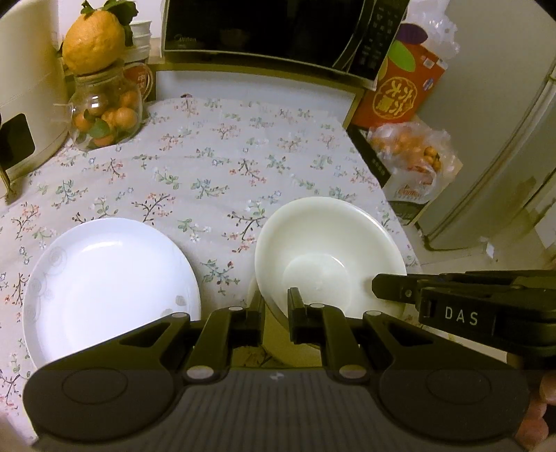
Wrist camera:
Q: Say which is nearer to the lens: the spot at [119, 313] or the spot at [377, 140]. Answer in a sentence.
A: The spot at [119, 313] is nearer the lens.
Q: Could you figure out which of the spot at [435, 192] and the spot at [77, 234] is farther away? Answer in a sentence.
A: The more distant is the spot at [435, 192].
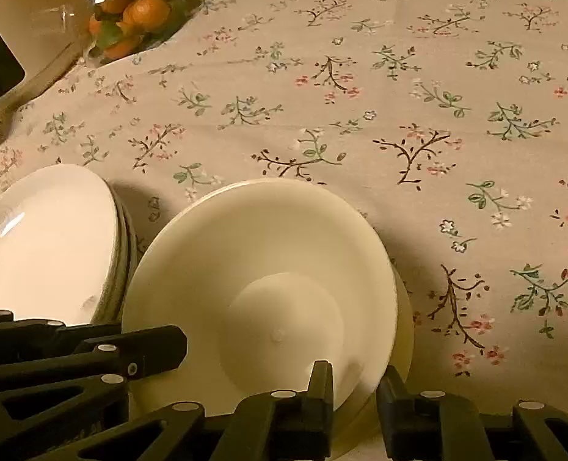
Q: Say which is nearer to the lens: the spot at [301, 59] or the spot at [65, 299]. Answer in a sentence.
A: The spot at [65, 299] is nearer the lens.
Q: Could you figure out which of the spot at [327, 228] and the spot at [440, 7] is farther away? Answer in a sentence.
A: The more distant is the spot at [440, 7].
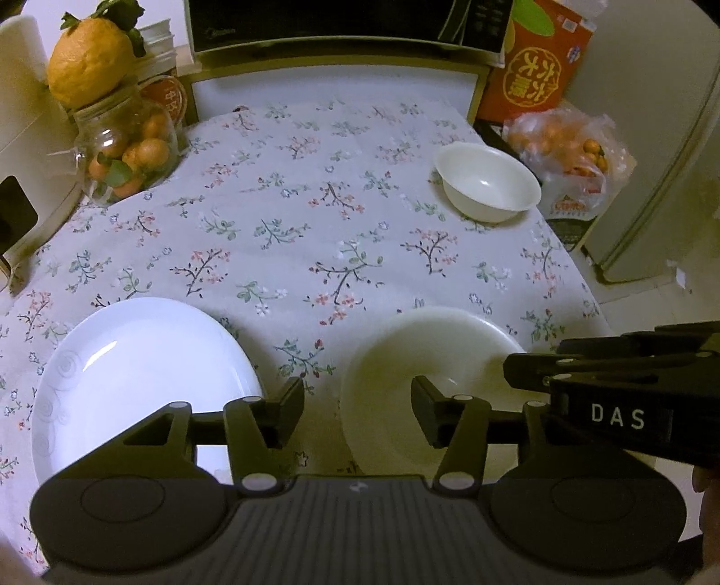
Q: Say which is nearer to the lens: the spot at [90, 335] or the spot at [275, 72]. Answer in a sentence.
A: The spot at [90, 335] is nearer the lens.
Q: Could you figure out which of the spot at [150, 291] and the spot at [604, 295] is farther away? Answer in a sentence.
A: The more distant is the spot at [604, 295].
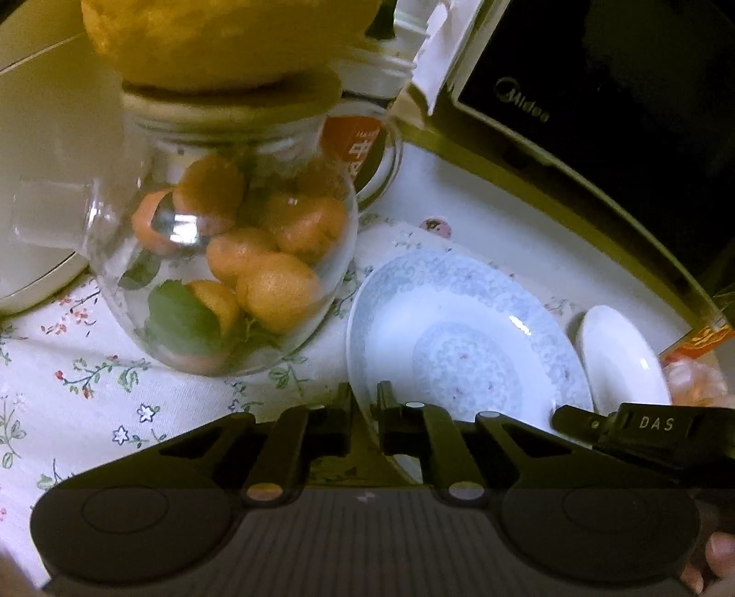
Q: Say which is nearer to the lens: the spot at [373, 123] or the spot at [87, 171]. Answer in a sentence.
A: The spot at [87, 171] is nearer the lens.
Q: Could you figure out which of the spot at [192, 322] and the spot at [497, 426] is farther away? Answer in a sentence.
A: The more distant is the spot at [192, 322].
